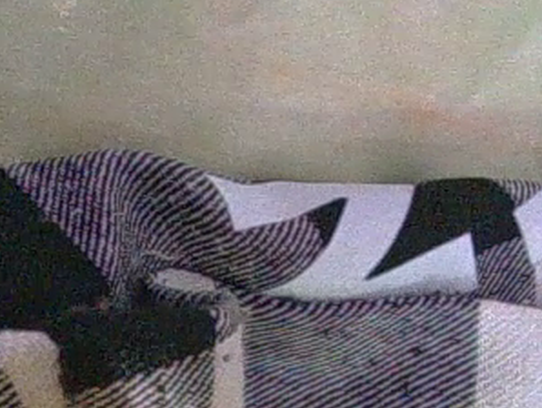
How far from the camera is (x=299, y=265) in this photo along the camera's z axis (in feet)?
0.319

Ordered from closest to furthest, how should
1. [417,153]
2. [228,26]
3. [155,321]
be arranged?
[155,321] < [228,26] < [417,153]

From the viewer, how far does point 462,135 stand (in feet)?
0.405

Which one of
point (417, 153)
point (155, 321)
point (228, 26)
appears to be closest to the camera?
point (155, 321)

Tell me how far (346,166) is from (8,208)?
0.174ft

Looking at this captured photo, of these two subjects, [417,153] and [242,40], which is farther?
[417,153]

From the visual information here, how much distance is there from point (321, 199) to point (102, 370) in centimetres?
4.4

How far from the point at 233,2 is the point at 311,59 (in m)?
0.015

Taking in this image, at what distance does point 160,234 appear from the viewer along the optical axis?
9.2 cm

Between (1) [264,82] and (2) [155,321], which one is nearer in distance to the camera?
(2) [155,321]

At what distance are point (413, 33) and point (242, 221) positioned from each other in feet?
0.136

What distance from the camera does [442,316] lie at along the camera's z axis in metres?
0.108

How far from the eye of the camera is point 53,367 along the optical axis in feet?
0.228

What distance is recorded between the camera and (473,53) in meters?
0.118

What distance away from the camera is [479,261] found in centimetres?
11.0

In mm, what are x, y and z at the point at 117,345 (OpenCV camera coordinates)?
(-15, 14, 71)

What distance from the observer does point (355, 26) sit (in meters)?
0.105

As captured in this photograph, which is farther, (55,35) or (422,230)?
(422,230)

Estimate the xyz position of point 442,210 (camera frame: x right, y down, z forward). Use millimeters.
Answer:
(26, 1, 109)

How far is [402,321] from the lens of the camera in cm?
10.5

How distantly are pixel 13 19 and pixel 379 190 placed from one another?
2.23 inches

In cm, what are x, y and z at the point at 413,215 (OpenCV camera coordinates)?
(2.1, 0.2, 10.7)

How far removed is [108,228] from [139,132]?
0.014 meters
